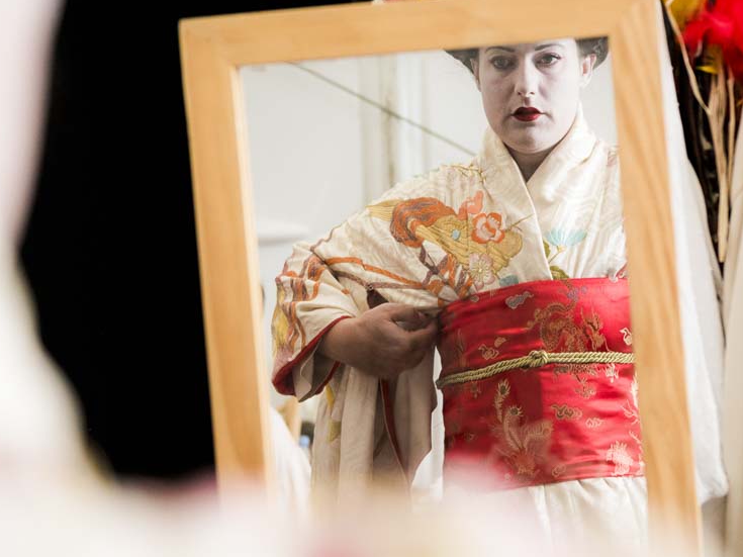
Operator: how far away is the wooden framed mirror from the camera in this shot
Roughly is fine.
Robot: around 5 feet
